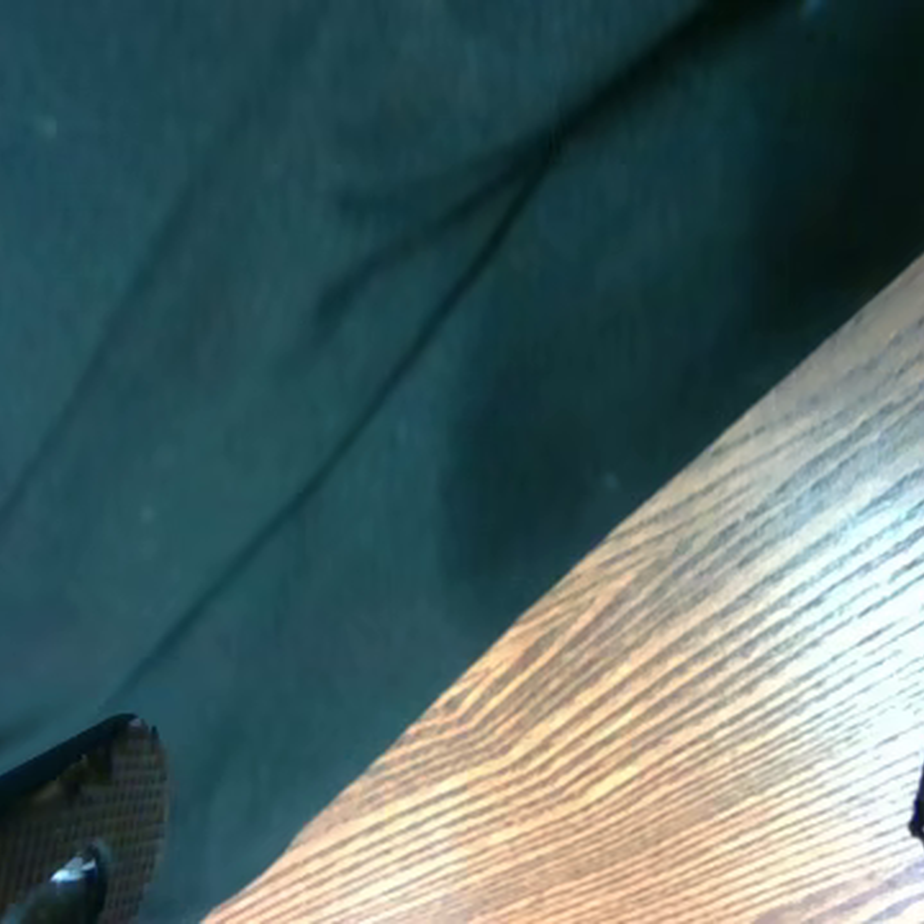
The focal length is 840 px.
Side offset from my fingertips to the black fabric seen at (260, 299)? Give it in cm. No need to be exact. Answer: 6 centimetres to the left, approximately.
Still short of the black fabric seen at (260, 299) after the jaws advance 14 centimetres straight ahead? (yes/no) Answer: No
